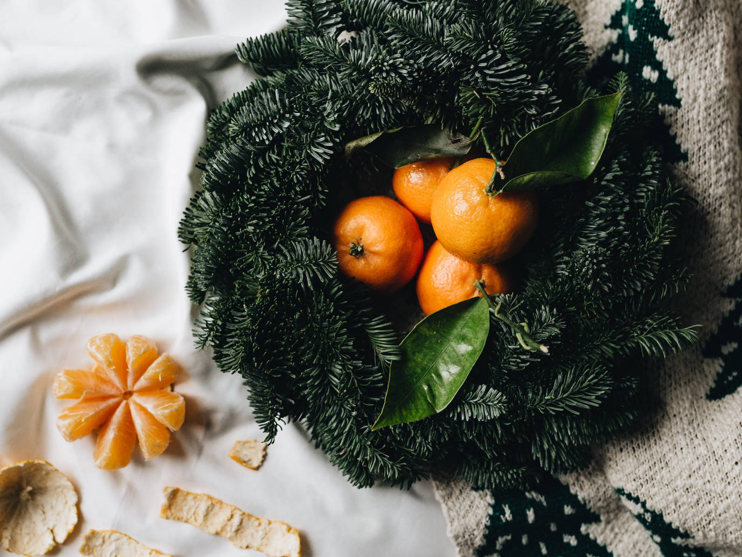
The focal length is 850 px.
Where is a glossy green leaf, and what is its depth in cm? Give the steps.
Pixel: (435, 362)
Endpoints: (374, 429), (483, 299)
Size in the image = √((483 - 374)² + (429 - 299)²) = 170 px
True size ≈ 9.0 cm
Depth = focal length × true size / size in the image = 850 × 9.0 / 170 = 45.0 cm
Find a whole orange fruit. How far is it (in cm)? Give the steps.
Pixel: (482, 215)
Endpoints: (436, 189), (528, 241)
Size in the image = √((528 - 436)² + (241 - 189)²) = 106 px
True size ≈ 5.4 cm
Depth = focal length × true size / size in the image = 850 × 5.4 / 106 = 43.3 cm
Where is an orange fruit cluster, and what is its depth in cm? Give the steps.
Pixel: (455, 228)
Endpoints: (335, 247), (538, 216)
Size in the image = √((538 - 335)² + (247 - 216)²) = 205 px
True size ≈ 11.1 cm
Depth = focal length × true size / size in the image = 850 × 11.1 / 205 = 46.0 cm
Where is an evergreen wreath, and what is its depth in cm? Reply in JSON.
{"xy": [353, 327], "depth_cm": 46.6}
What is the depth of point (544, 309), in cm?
45.0
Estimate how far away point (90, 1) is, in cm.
58.2
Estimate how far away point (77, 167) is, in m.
0.569
